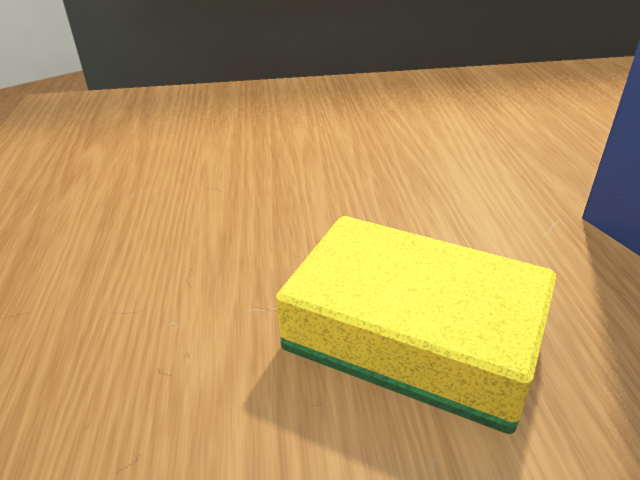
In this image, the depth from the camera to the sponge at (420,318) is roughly 19 cm.
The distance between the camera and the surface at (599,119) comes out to 39 cm.
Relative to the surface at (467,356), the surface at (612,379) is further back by 3 cm.
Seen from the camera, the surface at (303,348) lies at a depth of 21 cm.
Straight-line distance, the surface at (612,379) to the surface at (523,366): 6 cm.
